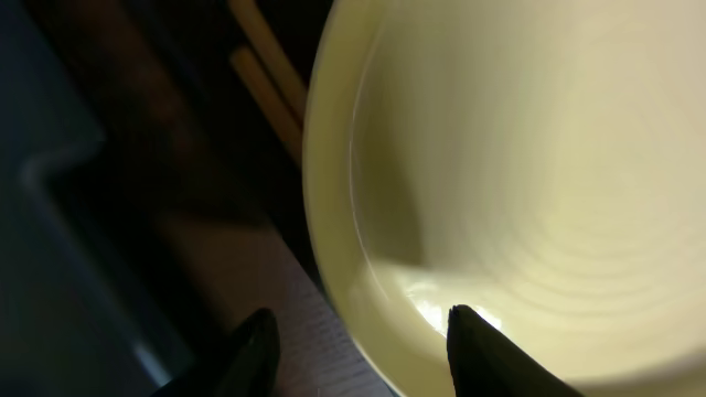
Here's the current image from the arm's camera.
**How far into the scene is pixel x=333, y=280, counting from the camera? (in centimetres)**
10.8

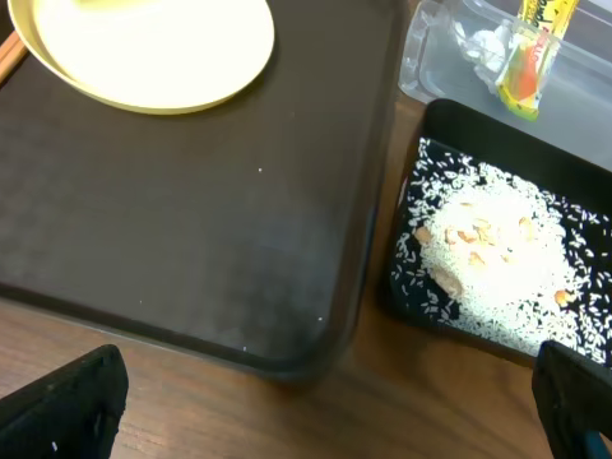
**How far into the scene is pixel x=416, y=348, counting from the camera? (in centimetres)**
28.5

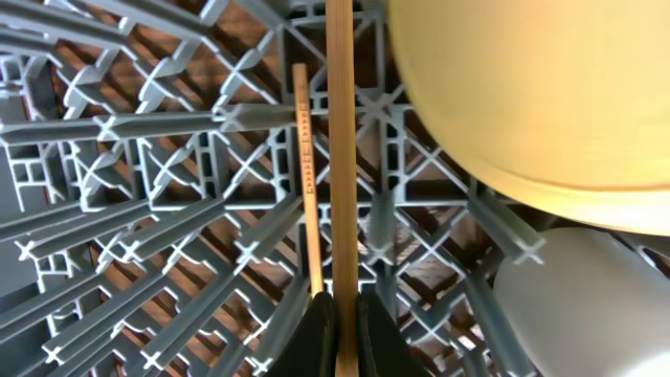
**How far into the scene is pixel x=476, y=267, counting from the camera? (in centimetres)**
20.9

